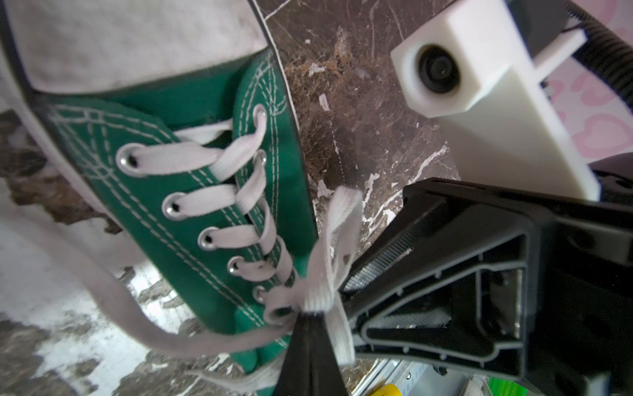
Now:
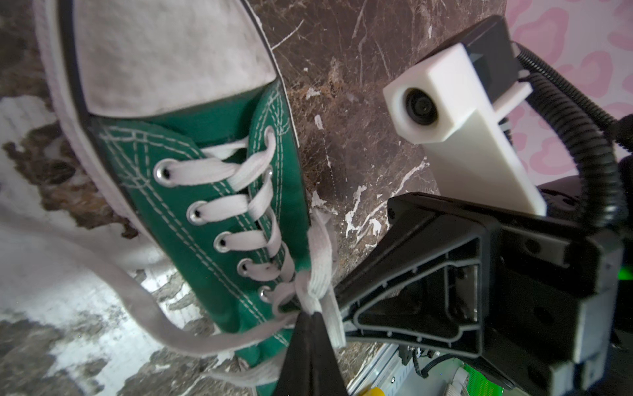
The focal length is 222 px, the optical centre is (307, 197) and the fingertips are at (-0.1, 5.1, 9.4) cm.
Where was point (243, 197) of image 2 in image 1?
[229, 188]
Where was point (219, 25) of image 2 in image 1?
out of view
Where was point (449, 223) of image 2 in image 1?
[483, 216]
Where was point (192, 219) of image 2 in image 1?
[169, 214]
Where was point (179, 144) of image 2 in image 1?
[144, 126]
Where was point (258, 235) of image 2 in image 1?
[249, 230]
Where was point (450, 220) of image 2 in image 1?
[484, 211]
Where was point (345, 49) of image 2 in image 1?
[354, 16]
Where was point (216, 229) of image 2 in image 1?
[199, 224]
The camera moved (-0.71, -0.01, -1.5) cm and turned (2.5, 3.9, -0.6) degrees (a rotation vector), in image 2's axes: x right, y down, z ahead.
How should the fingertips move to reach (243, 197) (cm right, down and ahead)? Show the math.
Same point in image 1: (229, 188)
Lens distortion: small
Corrected for the turn = (229, 188) rotated by (-2.5, -3.9, 0.6) degrees = (212, 197)
Parallax in x = 212 - 243 = -31 px
Pixels from centre = 212 - 307 = -95 px
Depth = (focal length * move right - pixels from centre * move ahead) / parallax = (222 * (-0.71) - (-95) * (-1.5)) / (-31) = (-157.62 - 142.5) / (-31) = -300.12 / (-31) = 9.7 cm
Right of the camera = (x - centre x) * depth / focal length = (243 - 307) * 9.7 / 222 = -2.8 cm
Down from the camera = (y - centre y) * depth / focal length = (197 - 197) * 9.7 / 222 = 0.0 cm
Offset = (right, down, depth) - fingertips = (-2.8, 0.0, 9.7) - (-0.1, 5.1, 9.4) = (-2.7, -5.1, 0.3) cm
Between the fingers? no
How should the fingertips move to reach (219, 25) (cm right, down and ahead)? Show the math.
Same point in image 1: out of view, so can't triangulate
Estimated depth ~ 8.0 cm
Right of the camera ~ -3.2 cm
Down from the camera ~ -5.8 cm
Offset = (right, down, depth) - fingertips = (-3.2, -5.8, 8.0) - (-0.1, 5.1, 9.4) = (-3.1, -10.9, -1.4) cm
Between the fingers? no
